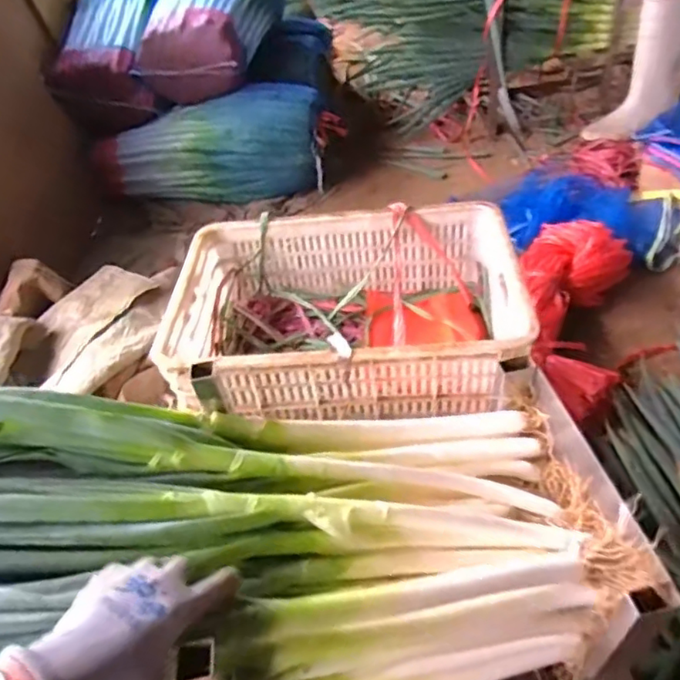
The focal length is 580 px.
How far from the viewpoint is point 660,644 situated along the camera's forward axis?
2.404 feet

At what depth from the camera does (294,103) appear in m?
1.44

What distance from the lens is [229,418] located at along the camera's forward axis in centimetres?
61.0

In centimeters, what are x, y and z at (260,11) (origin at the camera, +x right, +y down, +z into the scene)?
(-21.4, -88.0, 156.1)

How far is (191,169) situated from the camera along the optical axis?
1492 mm

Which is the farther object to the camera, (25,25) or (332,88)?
(332,88)

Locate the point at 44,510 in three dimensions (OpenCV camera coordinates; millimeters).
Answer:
(-253, 145, 499)

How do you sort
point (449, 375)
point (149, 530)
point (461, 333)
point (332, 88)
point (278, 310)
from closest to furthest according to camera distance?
point (149, 530) → point (449, 375) → point (461, 333) → point (278, 310) → point (332, 88)

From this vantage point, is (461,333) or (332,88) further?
(332,88)

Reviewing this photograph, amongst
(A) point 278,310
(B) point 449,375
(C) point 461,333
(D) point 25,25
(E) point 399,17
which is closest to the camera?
(B) point 449,375

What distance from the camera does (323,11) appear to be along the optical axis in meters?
2.42

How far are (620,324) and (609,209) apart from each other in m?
0.29

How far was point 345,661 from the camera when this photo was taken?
19.91 inches

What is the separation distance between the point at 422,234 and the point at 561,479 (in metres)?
0.51

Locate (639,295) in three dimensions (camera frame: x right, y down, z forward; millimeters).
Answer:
(624, -92, 1215)

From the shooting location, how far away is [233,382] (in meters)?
0.82

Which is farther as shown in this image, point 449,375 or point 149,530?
point 449,375

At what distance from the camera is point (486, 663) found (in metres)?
0.56

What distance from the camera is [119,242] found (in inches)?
59.50

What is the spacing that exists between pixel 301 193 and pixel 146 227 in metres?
0.42

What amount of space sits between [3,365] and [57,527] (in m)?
0.65

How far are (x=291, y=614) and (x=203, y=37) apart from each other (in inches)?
52.08

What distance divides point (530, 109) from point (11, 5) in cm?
142.4
